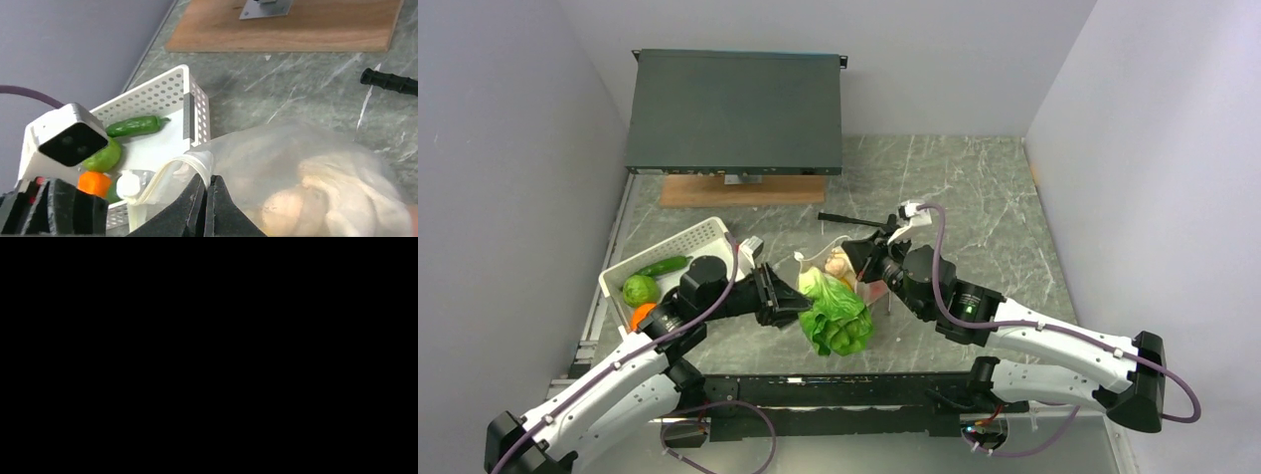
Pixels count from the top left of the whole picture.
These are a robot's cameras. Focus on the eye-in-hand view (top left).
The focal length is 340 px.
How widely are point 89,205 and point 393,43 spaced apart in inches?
16.61

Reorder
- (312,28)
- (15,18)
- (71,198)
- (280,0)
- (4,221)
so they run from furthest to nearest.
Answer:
1. (15,18)
2. (280,0)
3. (312,28)
4. (71,198)
5. (4,221)

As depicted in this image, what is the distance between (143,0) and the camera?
2.722 feet

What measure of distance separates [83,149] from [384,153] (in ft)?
1.060

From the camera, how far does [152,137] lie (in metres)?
0.614

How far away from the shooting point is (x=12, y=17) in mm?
630

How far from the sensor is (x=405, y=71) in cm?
41.6

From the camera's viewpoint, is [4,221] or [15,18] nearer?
[4,221]

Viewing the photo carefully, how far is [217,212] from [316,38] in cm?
46.8

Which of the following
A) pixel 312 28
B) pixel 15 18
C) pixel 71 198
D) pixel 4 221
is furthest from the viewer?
pixel 15 18

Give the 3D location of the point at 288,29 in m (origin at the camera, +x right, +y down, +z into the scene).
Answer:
(0.130, -0.144, 0.549)

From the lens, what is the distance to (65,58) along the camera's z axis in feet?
2.335

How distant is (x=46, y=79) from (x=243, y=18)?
409mm

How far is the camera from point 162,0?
86.8 centimetres

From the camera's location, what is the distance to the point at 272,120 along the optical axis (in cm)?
49.1

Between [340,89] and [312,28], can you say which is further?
[312,28]

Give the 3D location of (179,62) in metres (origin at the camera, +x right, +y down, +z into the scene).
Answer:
(-0.060, -0.113, 0.690)

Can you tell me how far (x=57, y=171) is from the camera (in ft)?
0.890

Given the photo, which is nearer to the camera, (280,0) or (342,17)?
(342,17)

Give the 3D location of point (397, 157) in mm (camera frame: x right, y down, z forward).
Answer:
(213, 44, 369)

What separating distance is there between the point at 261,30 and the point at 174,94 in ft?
0.614

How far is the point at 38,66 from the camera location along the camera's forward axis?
677 millimetres

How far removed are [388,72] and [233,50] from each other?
26.8 cm
